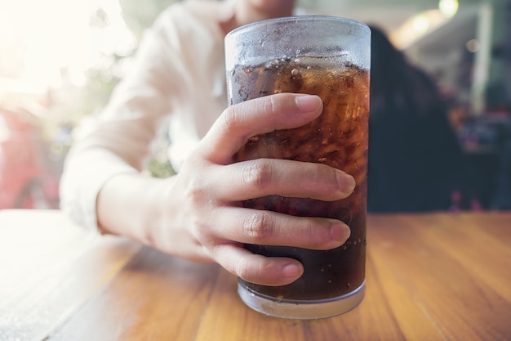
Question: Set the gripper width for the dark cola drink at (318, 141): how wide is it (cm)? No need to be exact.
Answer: Approximately 6 centimeters.

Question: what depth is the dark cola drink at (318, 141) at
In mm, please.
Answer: It's 239 millimeters away.

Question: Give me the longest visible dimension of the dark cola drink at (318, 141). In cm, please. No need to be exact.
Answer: Around 15 centimeters, longest side.

